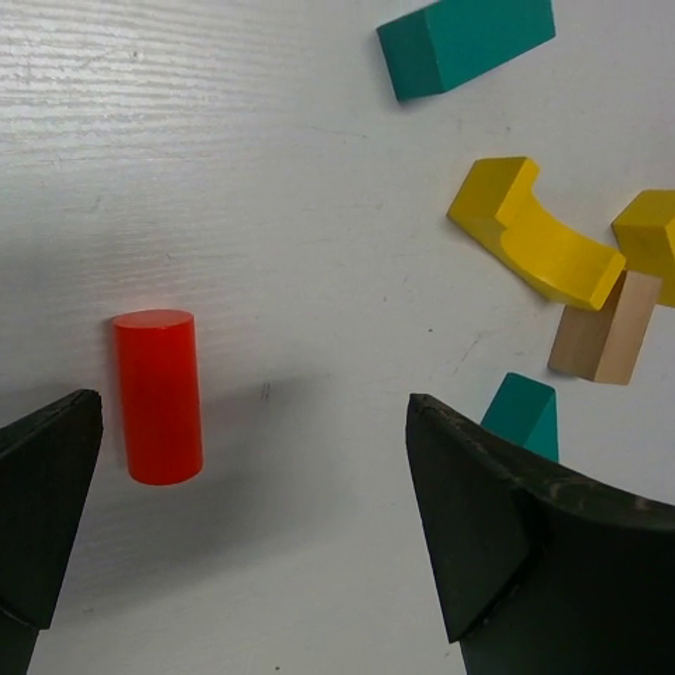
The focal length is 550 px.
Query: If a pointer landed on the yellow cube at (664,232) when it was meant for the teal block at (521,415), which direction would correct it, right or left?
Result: left
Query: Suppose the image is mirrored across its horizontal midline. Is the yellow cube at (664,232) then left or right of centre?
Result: right
